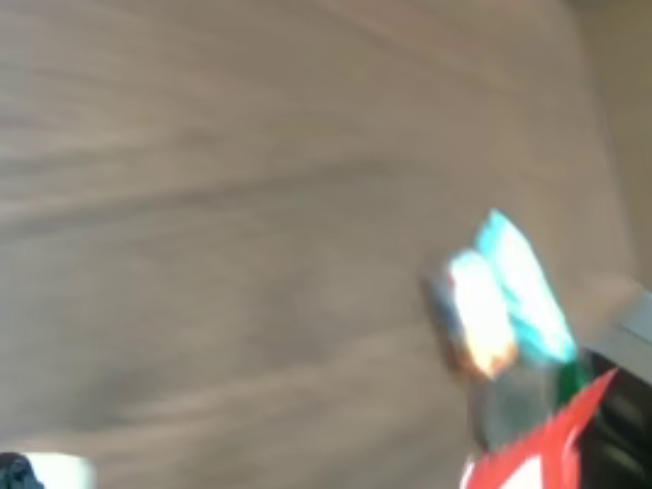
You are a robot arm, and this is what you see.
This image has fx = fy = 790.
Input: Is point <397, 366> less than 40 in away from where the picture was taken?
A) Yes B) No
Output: A) Yes
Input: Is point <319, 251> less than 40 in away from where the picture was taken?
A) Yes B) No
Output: A) Yes
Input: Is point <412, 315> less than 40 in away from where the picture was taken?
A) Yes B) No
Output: A) Yes
